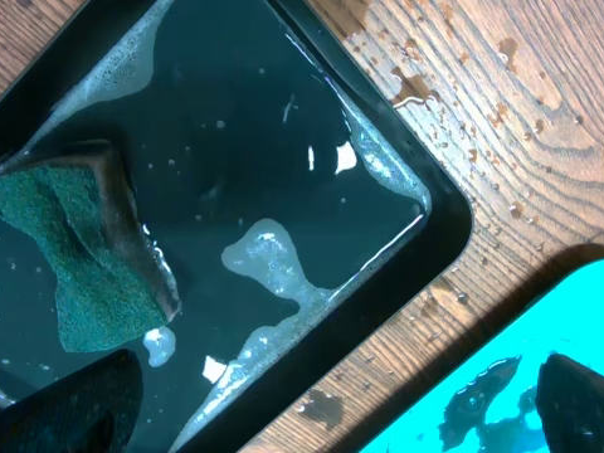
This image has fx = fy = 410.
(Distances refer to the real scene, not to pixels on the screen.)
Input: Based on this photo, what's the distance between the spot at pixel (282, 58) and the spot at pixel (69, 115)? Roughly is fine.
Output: 10 centimetres.
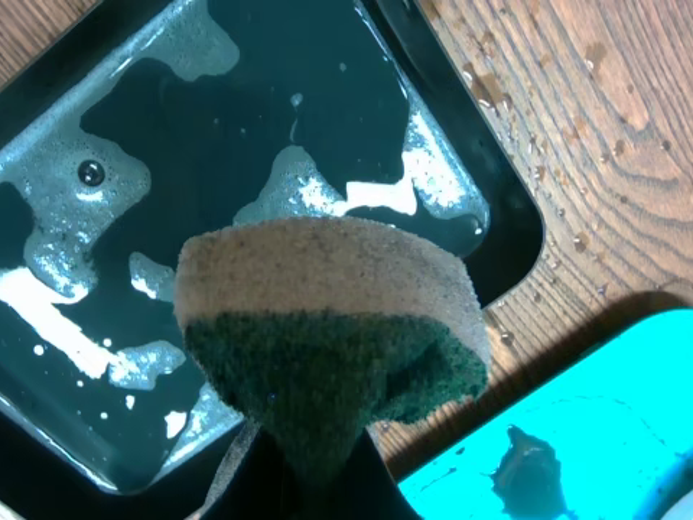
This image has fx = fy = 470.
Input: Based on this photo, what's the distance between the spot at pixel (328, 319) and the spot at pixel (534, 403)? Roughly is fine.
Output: 25 centimetres.
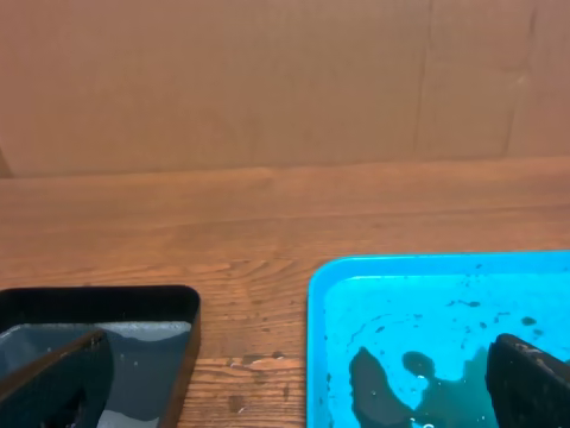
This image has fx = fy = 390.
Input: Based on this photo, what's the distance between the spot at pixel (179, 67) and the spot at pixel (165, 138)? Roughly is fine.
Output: 11 centimetres.
